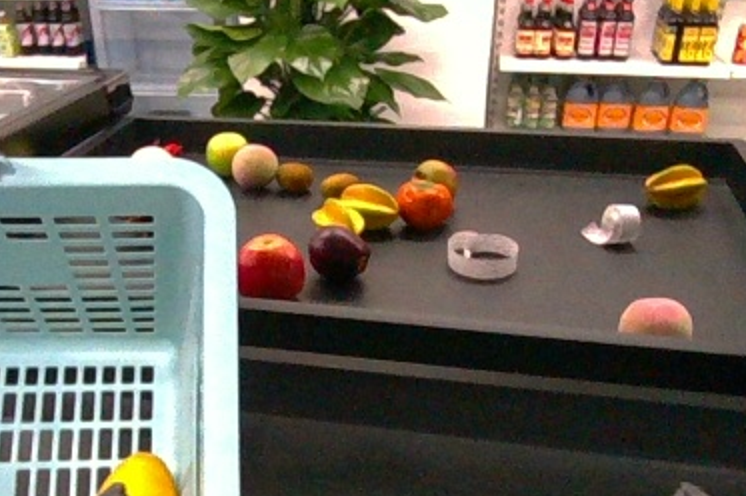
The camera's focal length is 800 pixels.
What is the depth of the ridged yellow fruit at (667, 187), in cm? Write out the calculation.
Real span ≈ 9.5 cm
Endpoints: (645, 187), (707, 187)
Span in pixels = 707 - 645 = 62 px
Depth = focal length · real span / span in pixels = 800 · 9.5 / 62 = 122.6 cm
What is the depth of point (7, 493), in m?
0.542
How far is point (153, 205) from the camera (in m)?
0.447
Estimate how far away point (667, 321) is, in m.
0.914
